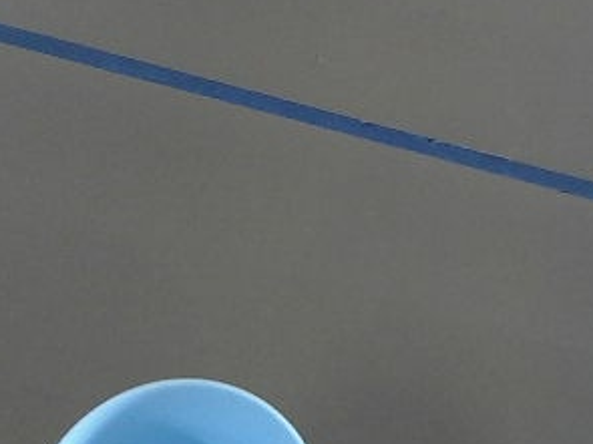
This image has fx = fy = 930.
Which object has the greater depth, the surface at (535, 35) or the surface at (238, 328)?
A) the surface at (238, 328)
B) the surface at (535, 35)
B
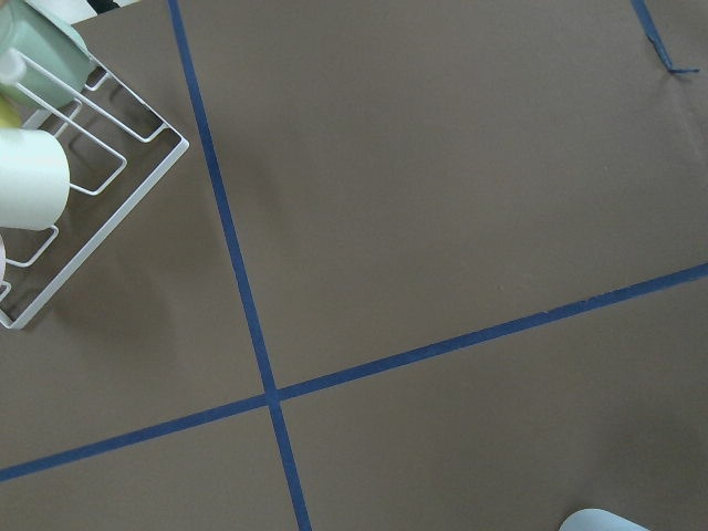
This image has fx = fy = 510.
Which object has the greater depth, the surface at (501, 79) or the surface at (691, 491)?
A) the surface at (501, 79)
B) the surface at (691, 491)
A
